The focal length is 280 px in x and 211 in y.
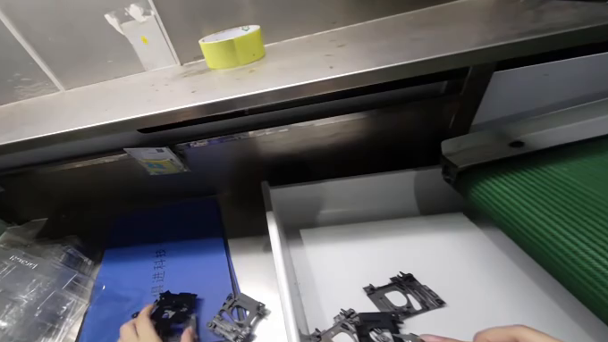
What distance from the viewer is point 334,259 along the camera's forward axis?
0.536m

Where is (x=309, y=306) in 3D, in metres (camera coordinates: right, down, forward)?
(0.003, 0.273, 0.467)

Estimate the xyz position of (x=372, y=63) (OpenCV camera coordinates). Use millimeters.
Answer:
(62, -141, 302)

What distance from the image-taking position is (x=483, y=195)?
0.471 meters

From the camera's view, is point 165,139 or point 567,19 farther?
point 165,139

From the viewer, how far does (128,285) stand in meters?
0.472

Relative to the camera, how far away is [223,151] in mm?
612

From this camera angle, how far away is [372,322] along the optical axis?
0.443 m

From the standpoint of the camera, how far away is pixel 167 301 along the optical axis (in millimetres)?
432

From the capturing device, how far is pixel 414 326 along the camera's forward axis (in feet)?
1.470

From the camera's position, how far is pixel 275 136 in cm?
61.2

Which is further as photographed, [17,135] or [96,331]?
[96,331]

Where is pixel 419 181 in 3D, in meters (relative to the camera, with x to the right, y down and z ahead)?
(0.200, 0.022, 0.616)

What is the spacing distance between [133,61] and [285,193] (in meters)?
0.426

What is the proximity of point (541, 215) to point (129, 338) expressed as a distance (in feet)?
1.711

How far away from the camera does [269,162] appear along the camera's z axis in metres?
0.674

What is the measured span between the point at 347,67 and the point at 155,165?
0.437m

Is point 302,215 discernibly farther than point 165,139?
Yes

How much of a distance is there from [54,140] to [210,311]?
41.6 cm

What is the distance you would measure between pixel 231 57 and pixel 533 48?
0.290 meters

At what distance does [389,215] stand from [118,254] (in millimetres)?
567
